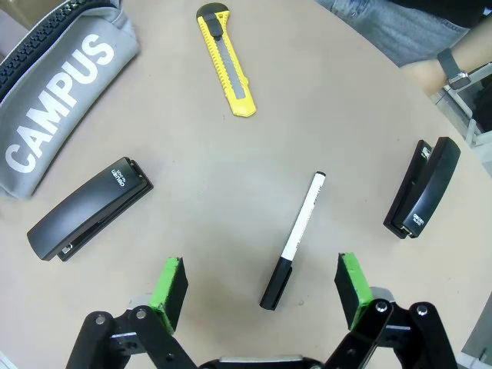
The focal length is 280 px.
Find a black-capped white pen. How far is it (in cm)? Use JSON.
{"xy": [296, 238], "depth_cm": 25.2}
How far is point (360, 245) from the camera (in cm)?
26.2
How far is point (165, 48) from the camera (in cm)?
26.3
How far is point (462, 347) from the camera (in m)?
0.266
